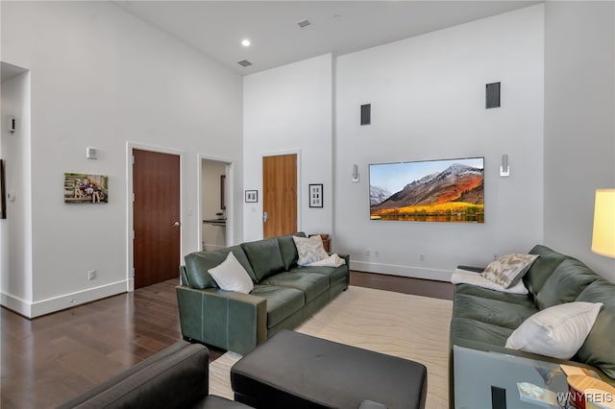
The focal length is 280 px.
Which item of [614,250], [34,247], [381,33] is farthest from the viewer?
[381,33]

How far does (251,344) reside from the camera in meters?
2.32

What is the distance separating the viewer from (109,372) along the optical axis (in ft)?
7.36

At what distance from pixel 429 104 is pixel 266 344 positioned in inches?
182

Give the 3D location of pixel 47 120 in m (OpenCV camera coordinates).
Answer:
(-3.16, -1.02, 3.42)

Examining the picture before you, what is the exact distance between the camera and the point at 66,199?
11.8ft

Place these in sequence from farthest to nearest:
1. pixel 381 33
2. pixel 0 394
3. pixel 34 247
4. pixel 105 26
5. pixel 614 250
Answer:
pixel 381 33 > pixel 105 26 > pixel 34 247 > pixel 0 394 > pixel 614 250

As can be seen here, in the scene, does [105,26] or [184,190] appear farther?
[184,190]

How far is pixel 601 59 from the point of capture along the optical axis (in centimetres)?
253

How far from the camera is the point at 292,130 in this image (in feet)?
19.5

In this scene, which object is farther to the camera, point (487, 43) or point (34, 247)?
point (487, 43)

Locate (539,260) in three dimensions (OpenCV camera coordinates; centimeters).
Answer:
(231, 56, 281)

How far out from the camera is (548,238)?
12.8ft

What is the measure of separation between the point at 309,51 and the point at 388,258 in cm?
422

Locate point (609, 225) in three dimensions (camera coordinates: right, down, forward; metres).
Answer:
(1.53, 0.10, 1.42)

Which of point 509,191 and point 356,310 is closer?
point 356,310

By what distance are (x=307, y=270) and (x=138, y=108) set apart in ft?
11.9

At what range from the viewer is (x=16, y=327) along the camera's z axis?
9.91ft

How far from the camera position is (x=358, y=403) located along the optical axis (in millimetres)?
1323

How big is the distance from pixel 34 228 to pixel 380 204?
493 centimetres

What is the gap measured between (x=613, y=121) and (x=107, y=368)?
465 centimetres

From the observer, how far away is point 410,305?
3609mm

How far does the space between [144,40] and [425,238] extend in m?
5.65
